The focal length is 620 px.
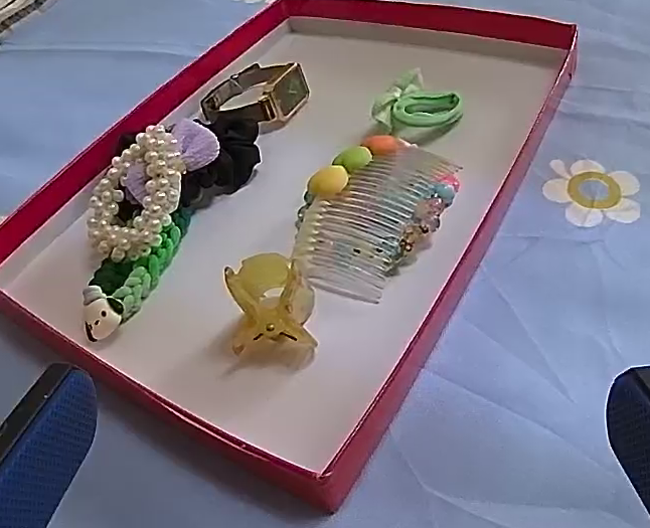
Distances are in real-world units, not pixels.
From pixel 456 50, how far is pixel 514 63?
1.54 inches

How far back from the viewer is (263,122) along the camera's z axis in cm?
35.0

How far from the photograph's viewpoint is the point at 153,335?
256 millimetres

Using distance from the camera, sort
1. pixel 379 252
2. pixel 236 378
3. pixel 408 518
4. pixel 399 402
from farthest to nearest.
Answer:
pixel 379 252
pixel 236 378
pixel 399 402
pixel 408 518

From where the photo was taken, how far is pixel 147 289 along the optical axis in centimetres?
26.9

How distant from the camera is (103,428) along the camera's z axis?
0.222 metres

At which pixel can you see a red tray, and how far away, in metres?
(459, 275), 0.223 metres

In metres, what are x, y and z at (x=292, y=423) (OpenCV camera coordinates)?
(-0.012, 0.057, 0.217)

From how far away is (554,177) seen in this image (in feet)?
0.903

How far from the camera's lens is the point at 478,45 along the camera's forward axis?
35.6 cm

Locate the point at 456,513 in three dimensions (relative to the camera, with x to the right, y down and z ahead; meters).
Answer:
(0.040, 0.080, 0.182)

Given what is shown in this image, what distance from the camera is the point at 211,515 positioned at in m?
0.193

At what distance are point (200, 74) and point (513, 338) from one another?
256mm

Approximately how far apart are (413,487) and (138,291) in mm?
145

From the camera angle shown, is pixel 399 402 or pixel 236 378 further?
pixel 236 378

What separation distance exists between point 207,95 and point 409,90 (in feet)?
0.441

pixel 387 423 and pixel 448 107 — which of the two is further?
pixel 448 107

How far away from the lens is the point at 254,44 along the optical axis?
1.324 ft

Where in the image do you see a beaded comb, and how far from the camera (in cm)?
[374,225], 25.8 cm

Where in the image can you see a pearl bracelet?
[108, 204]
